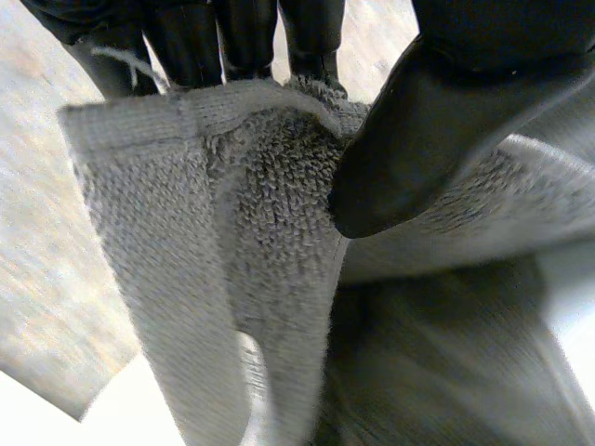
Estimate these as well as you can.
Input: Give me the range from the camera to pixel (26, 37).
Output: approximately 0.480 metres
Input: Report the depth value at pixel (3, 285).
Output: approximately 0.499 metres
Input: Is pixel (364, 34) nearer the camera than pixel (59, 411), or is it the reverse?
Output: pixel (59, 411)
